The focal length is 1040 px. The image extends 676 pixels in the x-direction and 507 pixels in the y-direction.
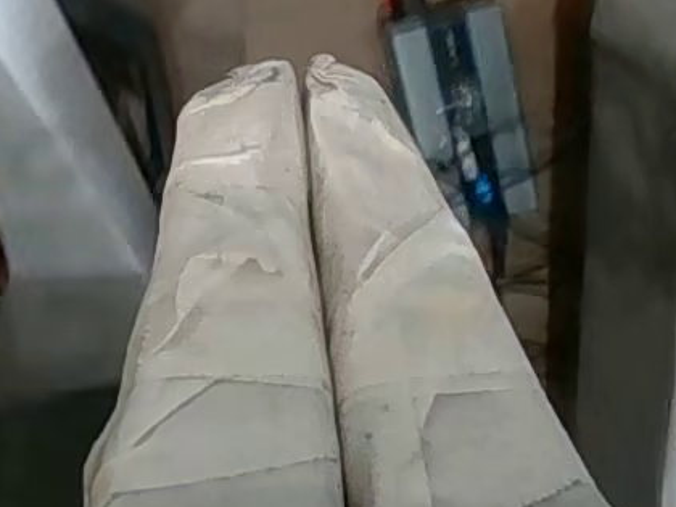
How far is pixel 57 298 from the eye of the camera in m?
0.73

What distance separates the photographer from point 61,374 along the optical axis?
2.478ft

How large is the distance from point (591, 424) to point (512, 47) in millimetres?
357

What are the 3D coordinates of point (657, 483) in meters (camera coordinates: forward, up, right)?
(0.821, -0.170, 0.234)

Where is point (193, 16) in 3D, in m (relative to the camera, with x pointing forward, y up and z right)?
(0.895, 0.210, -0.130)

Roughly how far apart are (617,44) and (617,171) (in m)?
0.10

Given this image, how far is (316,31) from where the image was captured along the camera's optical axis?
3.022ft

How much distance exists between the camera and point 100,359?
0.75 m

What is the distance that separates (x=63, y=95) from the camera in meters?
0.66

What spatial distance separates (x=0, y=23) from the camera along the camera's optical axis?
2.053 ft

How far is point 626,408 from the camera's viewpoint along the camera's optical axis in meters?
0.89

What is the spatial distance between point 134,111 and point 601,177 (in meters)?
0.41

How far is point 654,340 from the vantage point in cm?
81.1

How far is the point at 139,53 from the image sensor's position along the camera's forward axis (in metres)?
0.70

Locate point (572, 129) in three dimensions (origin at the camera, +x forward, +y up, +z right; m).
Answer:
(0.979, 0.116, 0.212)
